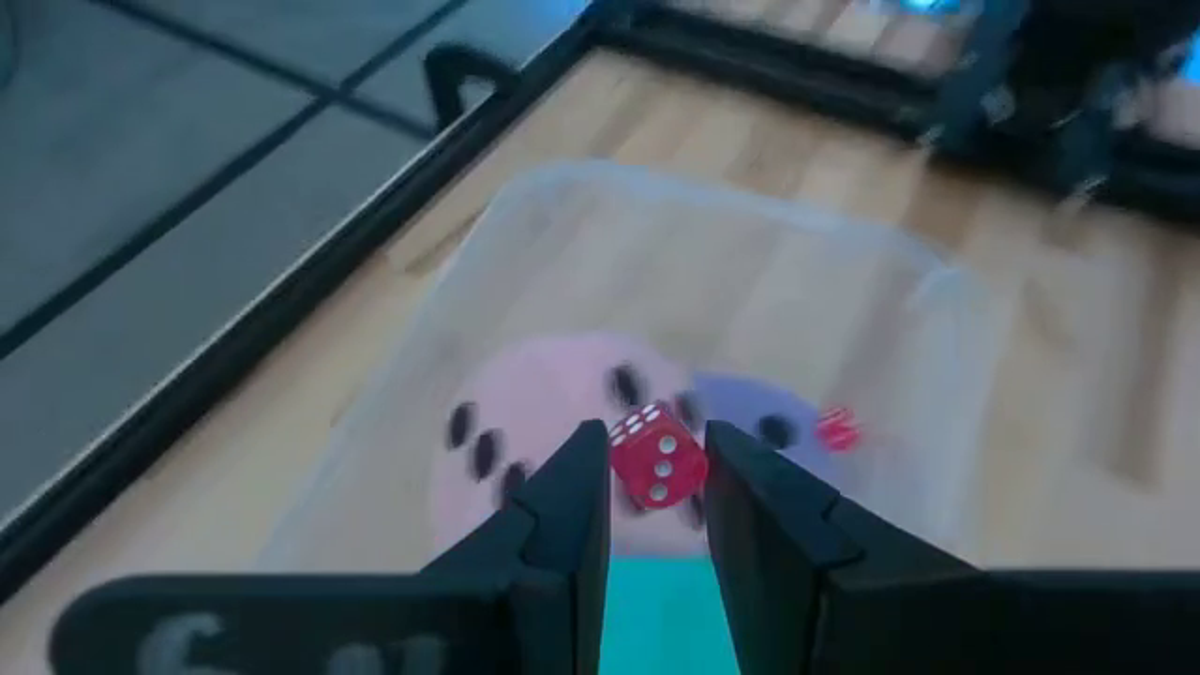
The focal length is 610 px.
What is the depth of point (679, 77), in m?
0.54
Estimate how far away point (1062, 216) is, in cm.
42.9
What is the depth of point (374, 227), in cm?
43.9
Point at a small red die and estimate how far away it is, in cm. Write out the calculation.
Position in the image: (655, 462)
Opposite edges: (634, 412), (679, 503)
Span in pixels = sqrt((679 - 634)**2 + (503 - 412)**2) = 102 px
Physical span ~ 1.7 cm
Depth = focal length * physical span / span in pixels = 610 * 1.7 / 102 = 10.2 cm
